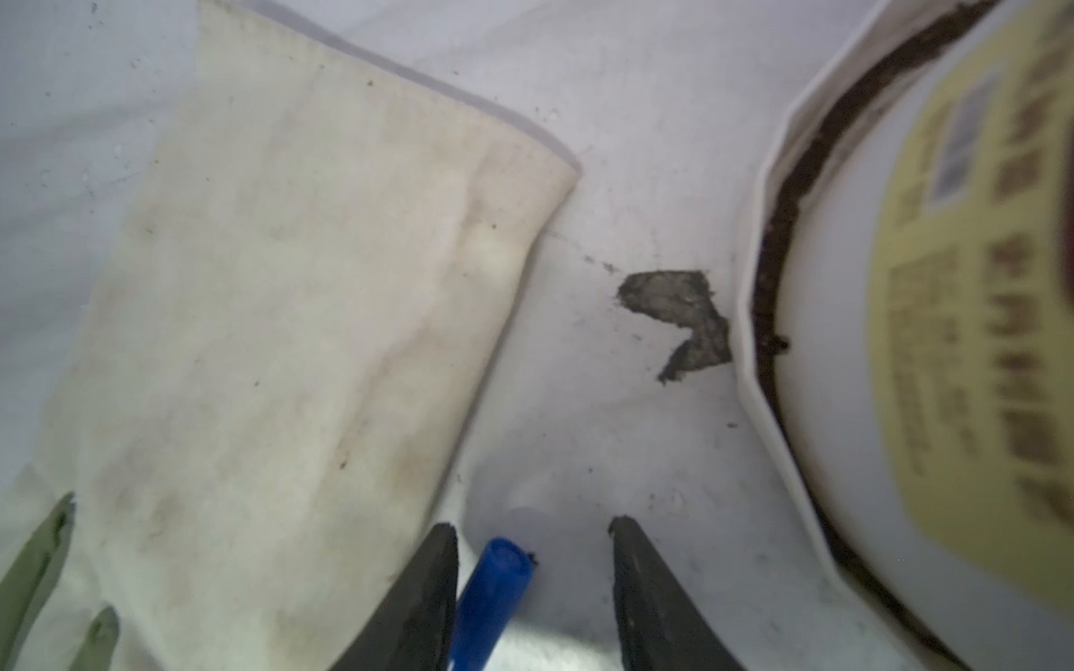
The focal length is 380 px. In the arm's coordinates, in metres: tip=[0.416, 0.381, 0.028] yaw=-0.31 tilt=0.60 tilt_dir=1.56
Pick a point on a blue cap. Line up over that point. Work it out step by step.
Blue cap: pixel (494, 593)
Where the gripper would land: (531, 527)
Error right in the picture ≈ -0.007 m
Error up in the picture ≈ -0.011 m
Picture right, in the arm's axes = (cos(yaw), sin(yaw)) = (cos(-0.31), sin(-0.31)) = (0.952, -0.305)
Picture up, in the arm's axes = (-sin(yaw), cos(yaw)) = (0.305, 0.952)
Move = error right * picture right + error up * picture up = -0.007 * (0.952, -0.305) + (-0.011) * (0.305, 0.952) = (-0.010, -0.008) m
Goal = tip + move = (0.416, 0.381) + (-0.010, -0.008) = (0.406, 0.373) m
Length of the move = sqrt((-0.010)^2 + (-0.008)^2) = 0.013 m
Lined up to begin with (within 0.02 m)? 0.013 < 0.02, so yes
